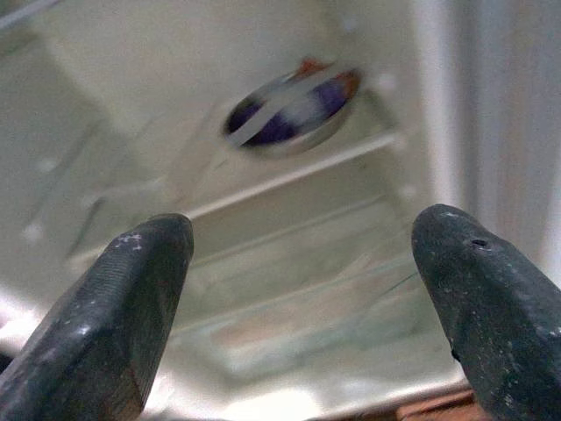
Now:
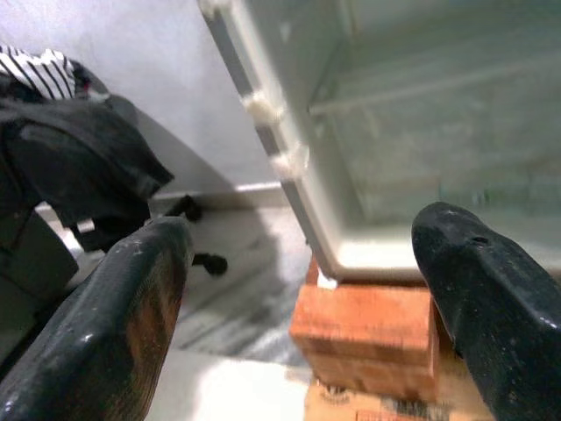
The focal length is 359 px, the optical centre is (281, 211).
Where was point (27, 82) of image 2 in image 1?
out of view
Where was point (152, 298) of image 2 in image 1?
on the gripper
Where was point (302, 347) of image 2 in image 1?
out of view
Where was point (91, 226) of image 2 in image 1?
out of view
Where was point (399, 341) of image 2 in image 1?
out of view
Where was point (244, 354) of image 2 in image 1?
out of view
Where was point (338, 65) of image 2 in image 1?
hidden
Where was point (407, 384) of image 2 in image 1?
out of view
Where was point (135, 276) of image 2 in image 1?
on the gripper
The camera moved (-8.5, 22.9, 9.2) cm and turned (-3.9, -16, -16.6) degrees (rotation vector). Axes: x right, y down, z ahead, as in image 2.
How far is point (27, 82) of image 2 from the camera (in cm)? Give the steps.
Same point in image 1: out of view, so can't triangulate
Estimated depth ≈ 79.2 cm
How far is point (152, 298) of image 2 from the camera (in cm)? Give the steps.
Same point in image 1: it moves with the camera, so can't triangulate
Estimated depth ≈ 7.0 cm
